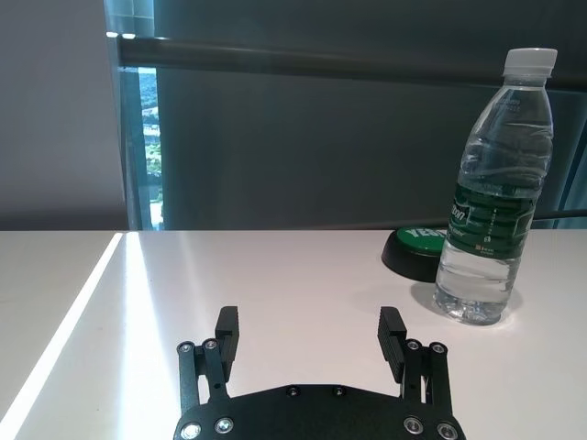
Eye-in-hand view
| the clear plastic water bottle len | 216mm |
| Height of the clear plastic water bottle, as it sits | 214mm |
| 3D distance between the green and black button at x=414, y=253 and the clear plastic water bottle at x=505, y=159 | 140mm |
